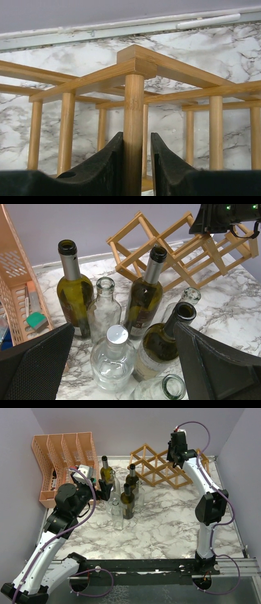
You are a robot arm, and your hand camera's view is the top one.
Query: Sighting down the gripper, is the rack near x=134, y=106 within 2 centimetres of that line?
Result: no
